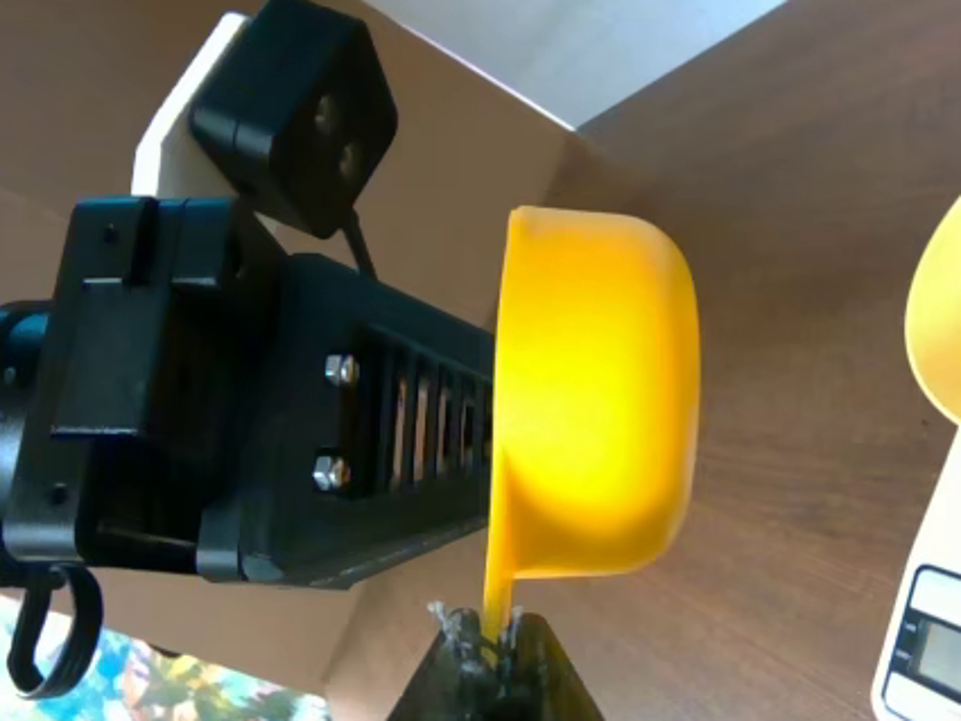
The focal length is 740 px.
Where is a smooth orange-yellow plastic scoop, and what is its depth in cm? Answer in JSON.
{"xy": [598, 360], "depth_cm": 9.9}
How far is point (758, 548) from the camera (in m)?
0.38
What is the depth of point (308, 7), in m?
0.17
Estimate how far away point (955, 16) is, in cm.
42.6
